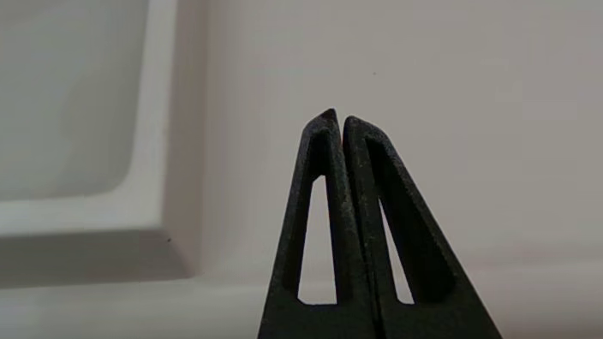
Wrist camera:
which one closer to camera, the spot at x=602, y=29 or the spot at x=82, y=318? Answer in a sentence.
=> The spot at x=82, y=318 is the nearer one.
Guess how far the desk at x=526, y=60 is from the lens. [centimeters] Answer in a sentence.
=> I'd estimate 30.3 centimetres.
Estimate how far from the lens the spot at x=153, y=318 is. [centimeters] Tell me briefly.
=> About 23.7 centimetres.
